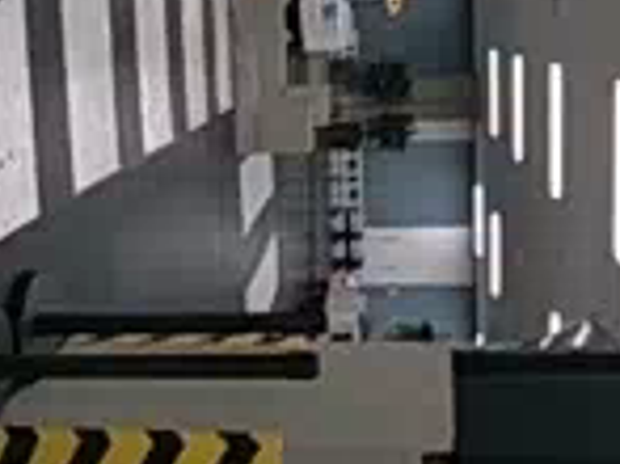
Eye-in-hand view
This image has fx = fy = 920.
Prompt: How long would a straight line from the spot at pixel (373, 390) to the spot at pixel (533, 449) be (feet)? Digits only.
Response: 3.8

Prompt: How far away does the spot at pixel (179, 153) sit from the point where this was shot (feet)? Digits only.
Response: 15.6

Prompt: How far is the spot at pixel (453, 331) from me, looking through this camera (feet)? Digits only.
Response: 47.4

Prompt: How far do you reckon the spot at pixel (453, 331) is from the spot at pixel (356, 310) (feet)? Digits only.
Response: 8.6

